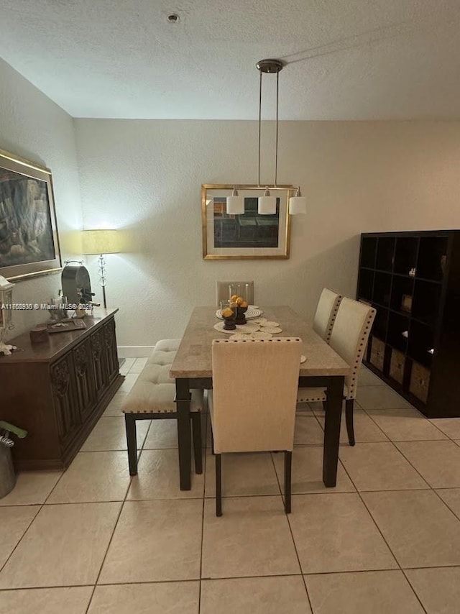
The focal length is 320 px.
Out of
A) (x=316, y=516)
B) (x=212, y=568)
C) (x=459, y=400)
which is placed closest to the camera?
(x=212, y=568)

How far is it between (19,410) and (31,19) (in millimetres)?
2236

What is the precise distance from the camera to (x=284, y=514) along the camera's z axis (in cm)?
168

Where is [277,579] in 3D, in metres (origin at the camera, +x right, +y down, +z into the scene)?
(0.20, 1.15, 1.36)

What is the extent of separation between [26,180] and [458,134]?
4223 millimetres

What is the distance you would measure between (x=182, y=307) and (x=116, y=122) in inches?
81.2

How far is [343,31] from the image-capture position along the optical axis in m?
1.91

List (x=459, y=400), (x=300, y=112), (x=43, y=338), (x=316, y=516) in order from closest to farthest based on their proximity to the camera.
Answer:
1. (x=316, y=516)
2. (x=43, y=338)
3. (x=459, y=400)
4. (x=300, y=112)

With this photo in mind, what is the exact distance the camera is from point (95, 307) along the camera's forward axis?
3312mm

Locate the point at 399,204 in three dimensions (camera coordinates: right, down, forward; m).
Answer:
(1.91, -1.15, 3.60)

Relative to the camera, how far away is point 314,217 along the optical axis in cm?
360

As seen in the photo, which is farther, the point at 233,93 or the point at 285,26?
the point at 233,93

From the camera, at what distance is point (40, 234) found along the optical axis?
8.54 ft

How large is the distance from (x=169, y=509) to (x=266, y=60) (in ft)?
9.43

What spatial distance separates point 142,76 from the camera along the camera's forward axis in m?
2.42

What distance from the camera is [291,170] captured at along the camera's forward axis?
350 centimetres

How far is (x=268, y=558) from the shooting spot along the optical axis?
1446mm

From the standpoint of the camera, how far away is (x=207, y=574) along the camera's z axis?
138cm

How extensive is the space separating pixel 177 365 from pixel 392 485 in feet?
4.70

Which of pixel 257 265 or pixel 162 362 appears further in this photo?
pixel 257 265

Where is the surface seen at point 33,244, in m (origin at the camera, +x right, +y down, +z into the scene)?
(-1.53, -0.49, 2.50)

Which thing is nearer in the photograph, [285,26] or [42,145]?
[285,26]

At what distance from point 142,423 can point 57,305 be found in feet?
3.82
